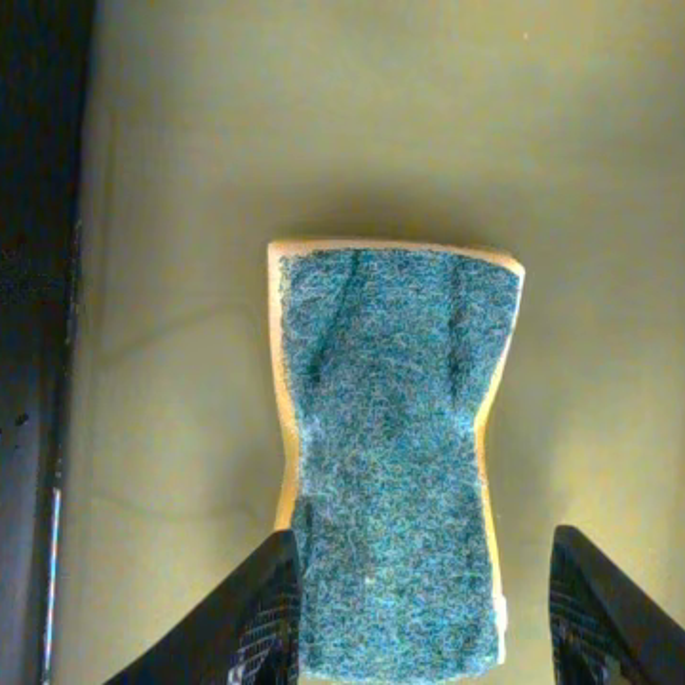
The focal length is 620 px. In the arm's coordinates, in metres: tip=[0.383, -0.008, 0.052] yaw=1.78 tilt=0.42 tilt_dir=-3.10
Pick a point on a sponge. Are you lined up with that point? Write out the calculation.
Sponge: pixel (392, 313)
Where the gripper would land: (412, 501)
Error right in the picture ≈ -0.004 m
Error up in the picture ≈ 0.039 m
Picture right, in the arm's axes = (cos(yaw), sin(yaw)) = (cos(1.78), sin(1.78)) = (-0.208, 0.978)
Picture up, in the arm's axes = (-sin(yaw), cos(yaw)) = (-0.978, -0.208)
Move = error right × picture right + error up × picture up = -0.004 × (-0.208, 0.978) + 0.039 × (-0.978, -0.208) = (-0.037, -0.012) m
Goal = tip + move = (0.383, -0.008) + (-0.037, -0.012) = (0.346, -0.020) m
Distance to move = √((-0.037)² + (-0.012)²) = 0.039 m
Lined up (within 0.02 m)? 0.039 ≥ 0.02, so no
